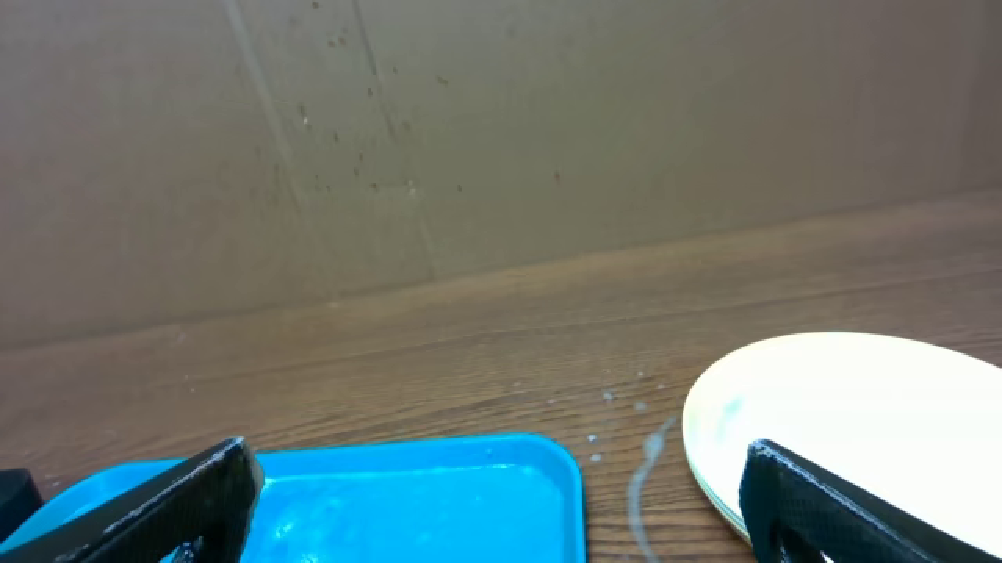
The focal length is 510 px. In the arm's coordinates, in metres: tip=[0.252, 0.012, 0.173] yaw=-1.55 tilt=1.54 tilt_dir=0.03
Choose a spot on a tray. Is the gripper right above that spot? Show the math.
Tray: pixel (457, 499)
Going straight down, the gripper lands: below the picture
Gap right in the picture ≈ -0.067 m
Gap up in the picture ≈ 0.157 m
Picture right, in the arm's axes = (cos(yaw), sin(yaw)) = (cos(-1.55), sin(-1.55)) = (0.021, -1.000)
Picture up, in the arm's axes = (-sin(yaw), cos(yaw)) = (1.000, 0.021)
Move = gap right * picture right + gap up * picture up = -0.067 * (0.021, -1.000) + 0.157 * (1.000, 0.021) = (0.156, 0.070) m
Goal = tip + move = (0.252, 0.012) + (0.156, 0.070) = (0.408, 0.082) m
Distance to move = sqrt(0.156^2 + 0.070^2) = 0.171 m
Lined up (within 0.02 m)? 0.171 >= 0.02, so no
